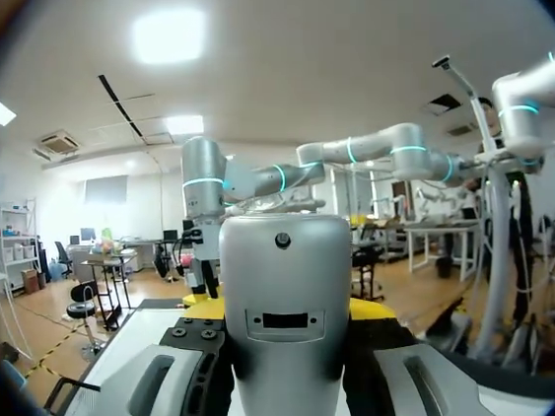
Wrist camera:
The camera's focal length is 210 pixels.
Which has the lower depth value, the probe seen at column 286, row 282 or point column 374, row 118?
That would be the probe seen at column 286, row 282.
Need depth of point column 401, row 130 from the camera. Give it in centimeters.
It's 53.5 centimeters away.
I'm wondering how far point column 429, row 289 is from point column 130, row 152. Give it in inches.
About 211.5 inches.
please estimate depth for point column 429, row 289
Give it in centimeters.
Point column 429, row 289 sits about 193.5 centimeters away.
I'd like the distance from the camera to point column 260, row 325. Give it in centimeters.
Roughly 6.5 centimeters.
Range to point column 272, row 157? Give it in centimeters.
Close to 437.7 centimeters.
